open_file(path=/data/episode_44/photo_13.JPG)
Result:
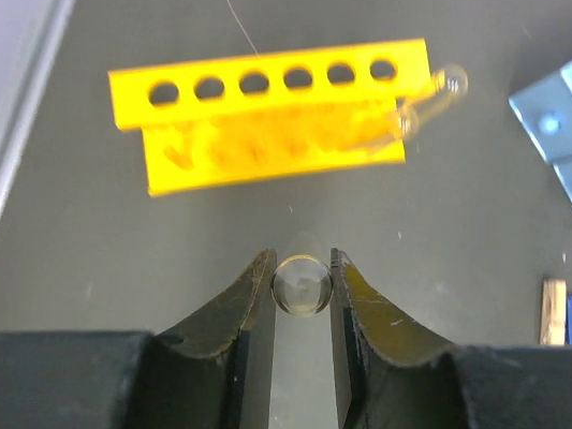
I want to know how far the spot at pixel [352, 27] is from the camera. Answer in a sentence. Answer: The camera is separated from the spot at pixel [352, 27] by 39.6 centimeters.
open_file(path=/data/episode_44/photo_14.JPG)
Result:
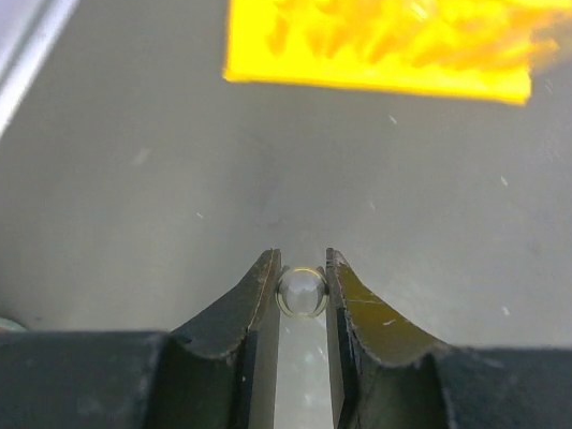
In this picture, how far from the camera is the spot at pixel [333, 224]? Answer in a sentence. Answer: The distance between the lens and the spot at pixel [333, 224] is 32.4 centimeters.
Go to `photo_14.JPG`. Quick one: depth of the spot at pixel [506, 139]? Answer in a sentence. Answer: The range from the camera to the spot at pixel [506, 139] is 33.1 centimeters.
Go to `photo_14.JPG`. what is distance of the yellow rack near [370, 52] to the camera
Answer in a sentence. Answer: The estimated depth of the yellow rack near [370, 52] from the camera is 29.8 centimeters.
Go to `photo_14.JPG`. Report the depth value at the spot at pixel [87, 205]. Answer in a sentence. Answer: The camera sees the spot at pixel [87, 205] at a depth of 30.9 centimeters.
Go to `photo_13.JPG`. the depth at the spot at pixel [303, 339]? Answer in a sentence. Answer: Relative to the camera, the spot at pixel [303, 339] sits at a depth of 38.2 centimeters.
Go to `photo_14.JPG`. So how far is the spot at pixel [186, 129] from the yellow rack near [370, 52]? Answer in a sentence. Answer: As the crow flies, the spot at pixel [186, 129] to the yellow rack near [370, 52] is 14.6 centimeters.
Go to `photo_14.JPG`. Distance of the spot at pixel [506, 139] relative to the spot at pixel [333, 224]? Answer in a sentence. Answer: The actual distance between the spot at pixel [333, 224] and the spot at pixel [506, 139] is close to 15.8 centimeters.
